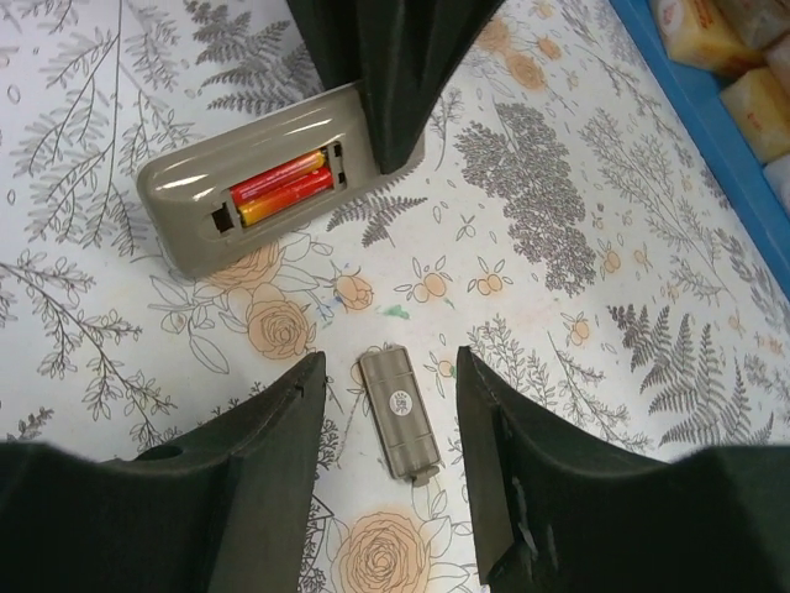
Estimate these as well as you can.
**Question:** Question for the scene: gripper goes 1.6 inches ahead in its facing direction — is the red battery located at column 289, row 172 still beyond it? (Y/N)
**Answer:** Y.

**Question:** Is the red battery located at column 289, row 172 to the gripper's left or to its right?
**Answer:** Left.

